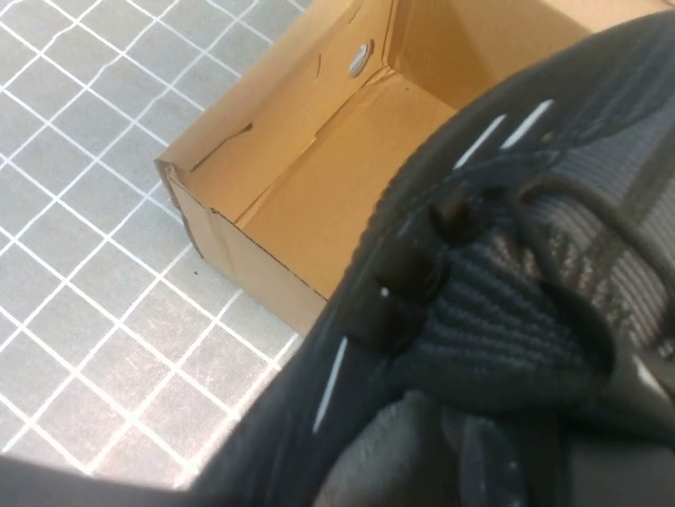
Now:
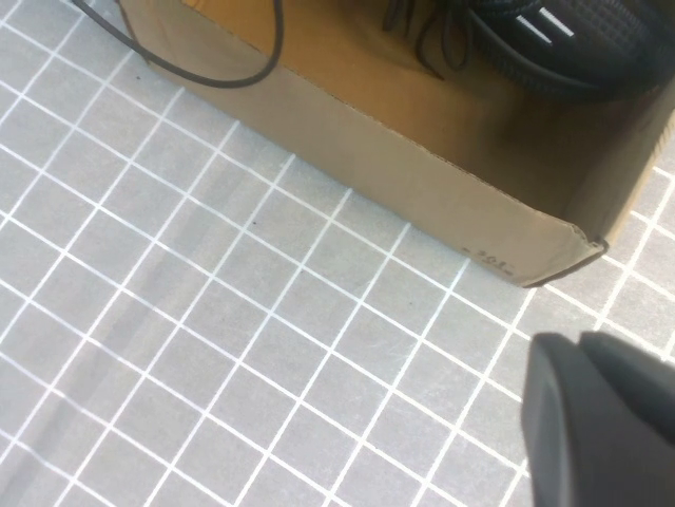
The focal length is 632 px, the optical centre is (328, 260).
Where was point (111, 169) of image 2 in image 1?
[152, 375]
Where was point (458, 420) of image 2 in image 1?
out of view
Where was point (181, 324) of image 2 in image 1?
out of view
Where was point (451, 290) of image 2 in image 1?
out of view
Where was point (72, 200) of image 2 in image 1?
[104, 408]
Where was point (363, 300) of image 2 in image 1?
out of view
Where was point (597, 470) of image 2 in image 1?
on the gripper
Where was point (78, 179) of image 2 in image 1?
[114, 383]
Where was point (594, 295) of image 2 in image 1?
out of view
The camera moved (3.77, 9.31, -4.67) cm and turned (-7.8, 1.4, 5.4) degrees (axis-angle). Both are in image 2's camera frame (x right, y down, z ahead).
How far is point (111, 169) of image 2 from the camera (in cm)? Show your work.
In image 1: (152, 375)
Lens distortion: small
With the camera's turn undone = (152, 375) rotated by (7.8, -1.4, -5.4) degrees = (146, 305)
Parallax in y = 305 - 169 = 136 px
Pixels from centre = 305 - 260 = 45 px
Depth = (focal length * move down - pixels from centre * move ahead) / parallax = (632 * 9.31 - 45 * (-4.67)) / 136 = (5883.92 - (-210.15)) / 136 = 6094.07 / 136 = 44.8 cm
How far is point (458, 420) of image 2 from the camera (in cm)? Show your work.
In image 1: out of view, so can't triangulate
Depth by eye ~ 42.1 cm
